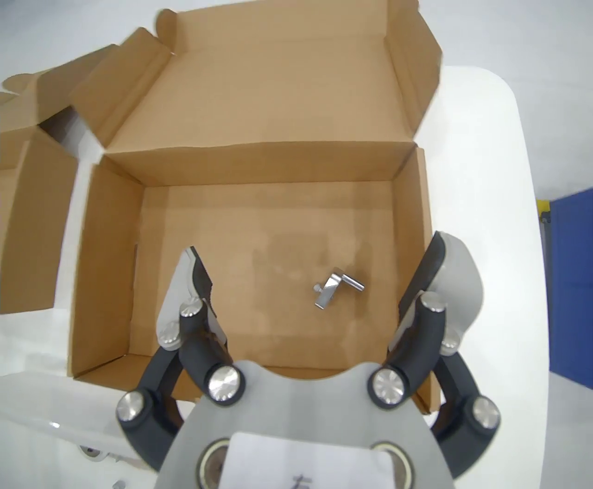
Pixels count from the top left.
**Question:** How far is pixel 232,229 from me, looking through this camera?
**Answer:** 25.3cm

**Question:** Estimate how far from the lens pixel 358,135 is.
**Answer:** 18.9cm

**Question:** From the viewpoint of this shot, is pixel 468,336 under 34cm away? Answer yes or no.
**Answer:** yes

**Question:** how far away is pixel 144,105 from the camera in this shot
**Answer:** 24.3cm

